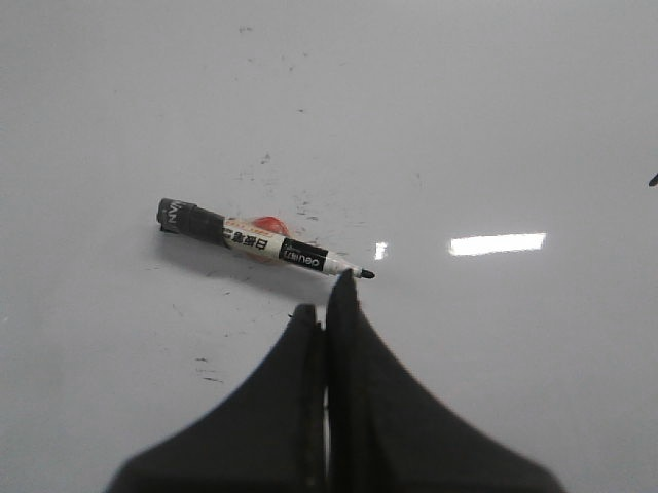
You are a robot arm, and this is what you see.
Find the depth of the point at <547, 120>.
about 338 millimeters
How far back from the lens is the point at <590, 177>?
about 332 millimeters
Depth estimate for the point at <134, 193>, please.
about 337 millimeters
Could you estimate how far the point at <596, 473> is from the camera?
about 312 millimeters
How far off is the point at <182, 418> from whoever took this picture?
about 319 millimeters
